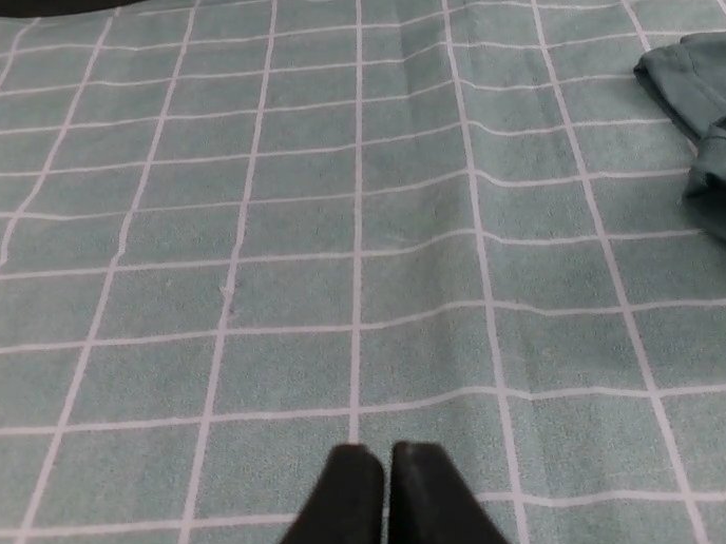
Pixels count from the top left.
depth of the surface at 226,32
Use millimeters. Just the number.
524

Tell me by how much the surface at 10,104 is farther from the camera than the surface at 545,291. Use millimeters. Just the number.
149

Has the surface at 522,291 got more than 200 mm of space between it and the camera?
yes

